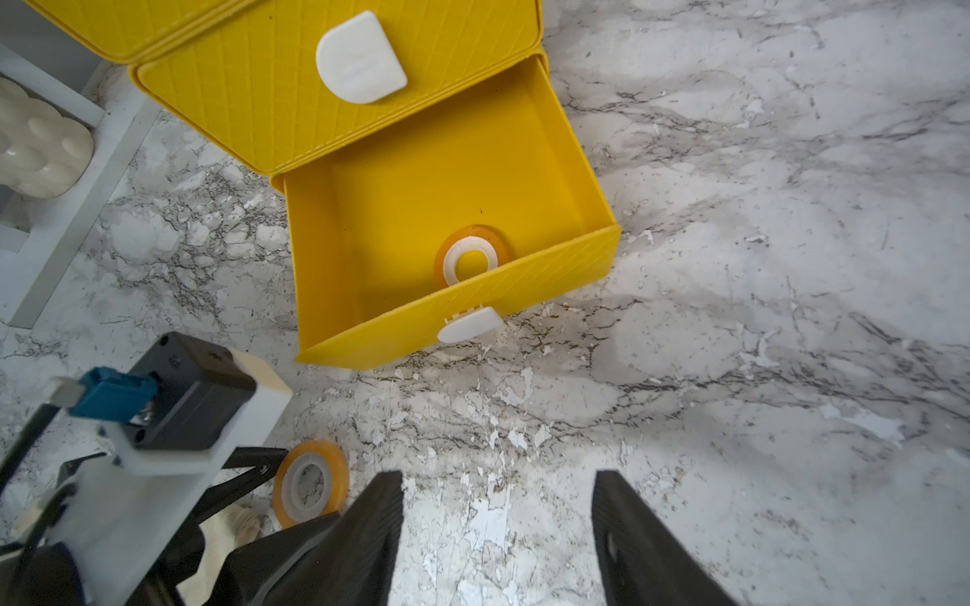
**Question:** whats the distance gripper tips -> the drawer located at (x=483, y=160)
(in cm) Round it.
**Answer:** Around 23 centimetres to the drawer located at (x=483, y=160).

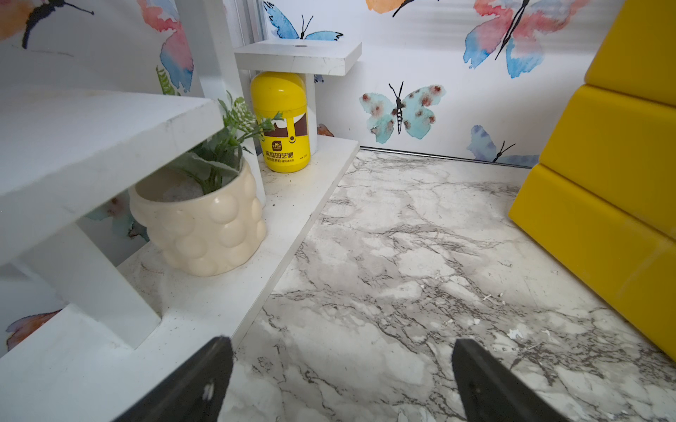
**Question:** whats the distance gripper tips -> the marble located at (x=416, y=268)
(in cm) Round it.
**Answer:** Around 18 centimetres to the marble located at (x=416, y=268).

